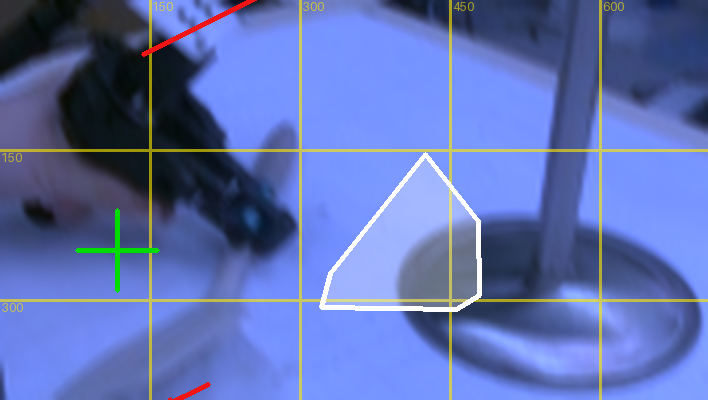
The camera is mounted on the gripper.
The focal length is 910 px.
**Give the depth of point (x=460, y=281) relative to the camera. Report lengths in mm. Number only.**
465

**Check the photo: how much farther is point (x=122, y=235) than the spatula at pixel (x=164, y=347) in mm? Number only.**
140

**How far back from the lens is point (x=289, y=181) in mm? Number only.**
572

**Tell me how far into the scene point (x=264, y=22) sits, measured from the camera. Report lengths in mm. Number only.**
849

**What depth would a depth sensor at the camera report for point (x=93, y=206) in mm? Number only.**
462

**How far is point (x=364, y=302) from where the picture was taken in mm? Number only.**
459

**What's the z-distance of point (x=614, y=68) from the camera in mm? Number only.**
2720

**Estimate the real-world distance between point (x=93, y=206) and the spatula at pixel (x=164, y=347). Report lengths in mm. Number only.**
121

